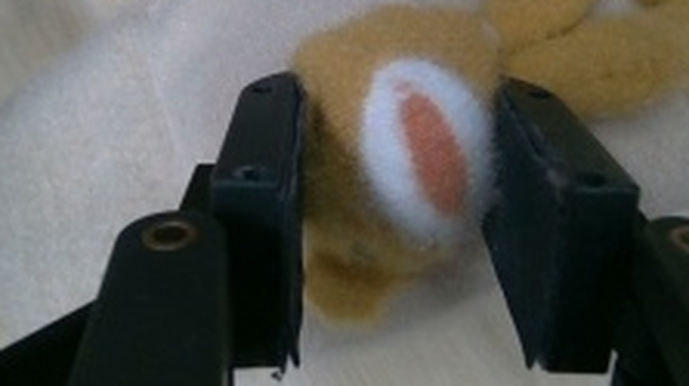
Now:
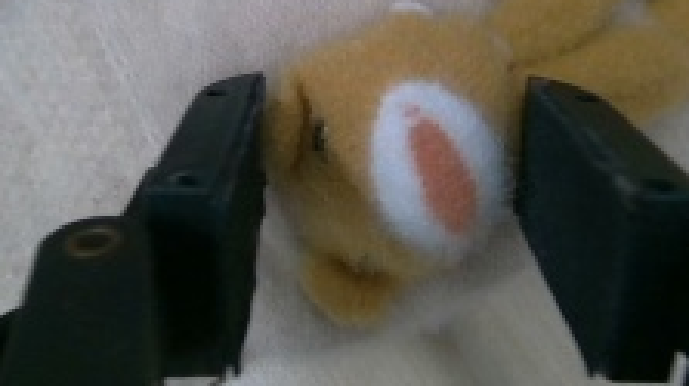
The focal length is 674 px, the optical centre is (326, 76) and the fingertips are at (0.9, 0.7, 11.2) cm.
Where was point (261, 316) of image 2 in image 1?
[306, 311]
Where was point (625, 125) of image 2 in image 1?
[572, 120]
